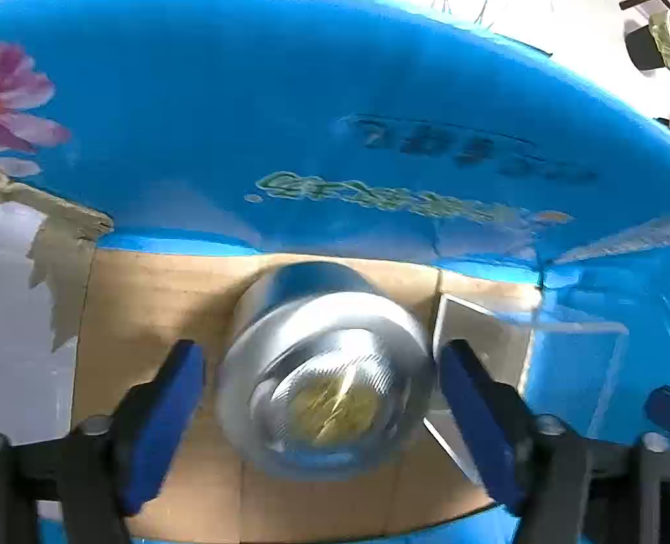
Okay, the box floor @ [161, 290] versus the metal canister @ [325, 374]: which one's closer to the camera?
metal canister

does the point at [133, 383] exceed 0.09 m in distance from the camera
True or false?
true

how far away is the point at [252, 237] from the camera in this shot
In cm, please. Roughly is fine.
15

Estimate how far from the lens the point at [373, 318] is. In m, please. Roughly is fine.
0.13

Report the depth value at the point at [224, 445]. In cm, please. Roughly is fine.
18

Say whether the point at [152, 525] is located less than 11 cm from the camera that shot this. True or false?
false

